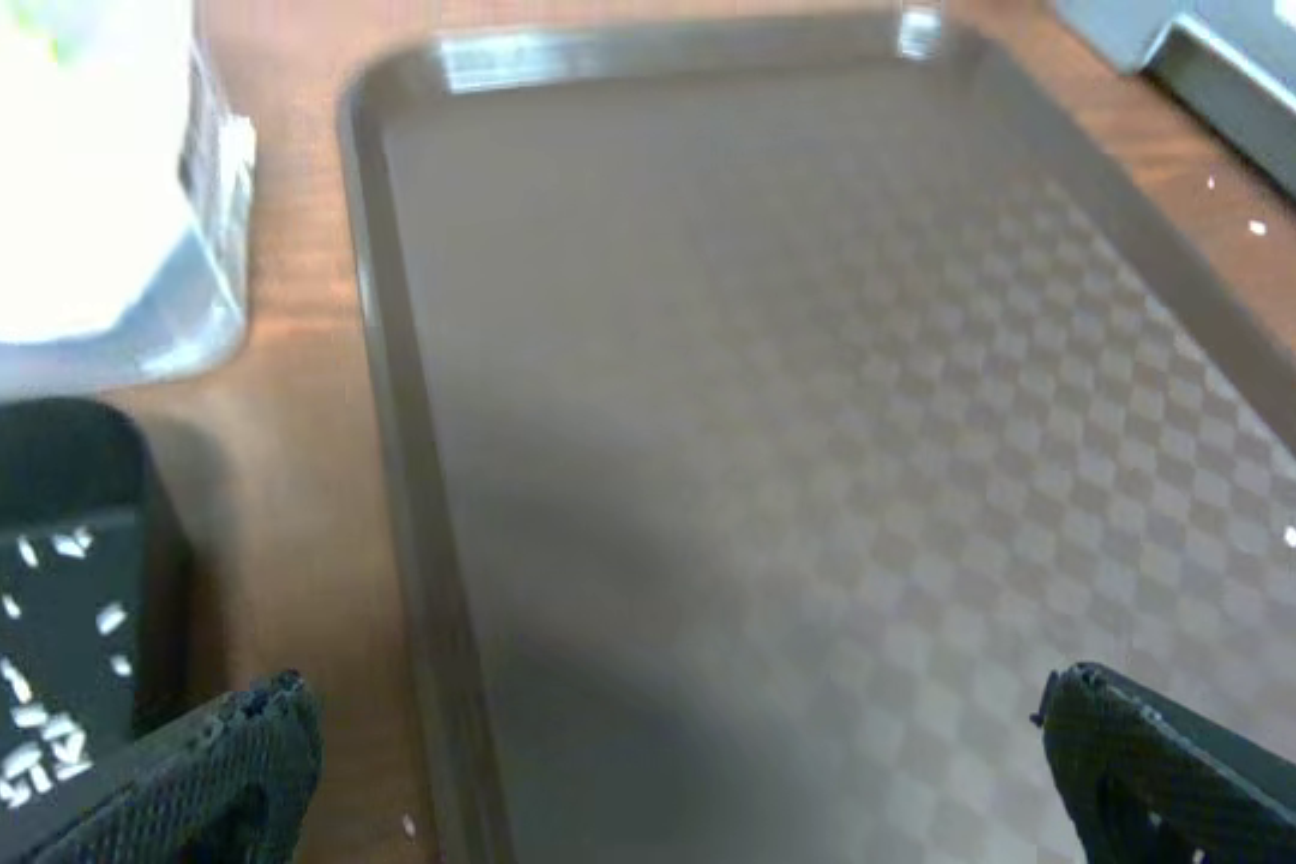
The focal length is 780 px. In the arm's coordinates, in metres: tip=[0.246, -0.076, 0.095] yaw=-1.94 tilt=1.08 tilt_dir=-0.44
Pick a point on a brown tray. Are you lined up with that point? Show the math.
Brown tray: pixel (860, 442)
Spot straight below the gripper: (618, 834)
Gap right in the image ~ 0.070 m
Gap up in the image ~ 0.112 m
Image right, in the arm's axes = (cos(yaw), sin(yaw)) = (cos(-1.94), sin(-1.94)) = (-0.361, -0.933)
Image up, in the arm's axes = (-sin(yaw), cos(yaw)) = (0.933, -0.361)
Move = gap right * image right + gap up * image up = 0.070 * (-0.361, -0.933) + 0.112 * (0.933, -0.361) = (0.079, -0.106) m
New position = tip + move = (0.246, -0.076) + (0.079, -0.106) = (0.325, -0.182) m
Distance to move = sqrt(0.079**2 + (-0.106)**2) = 0.132 m
Lined up (within 0.02 m)? 0.132 >= 0.02, so no
